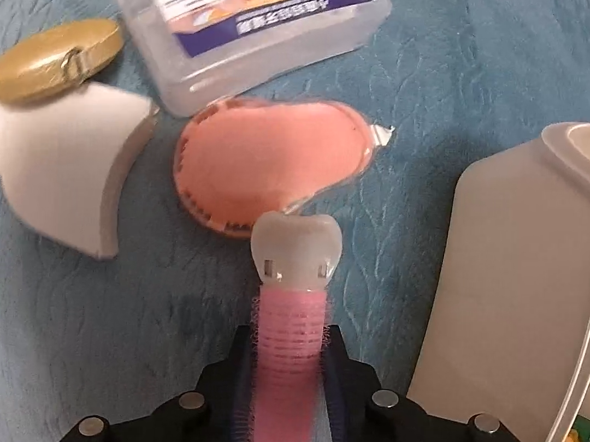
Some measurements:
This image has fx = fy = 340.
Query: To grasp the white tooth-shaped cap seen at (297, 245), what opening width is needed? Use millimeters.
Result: 25 mm
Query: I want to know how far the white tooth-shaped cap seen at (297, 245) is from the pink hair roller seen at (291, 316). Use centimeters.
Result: 2.0 cm
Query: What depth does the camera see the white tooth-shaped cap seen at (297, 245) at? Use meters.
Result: 0.091 m
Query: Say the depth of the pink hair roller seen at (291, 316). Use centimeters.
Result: 9.4 cm
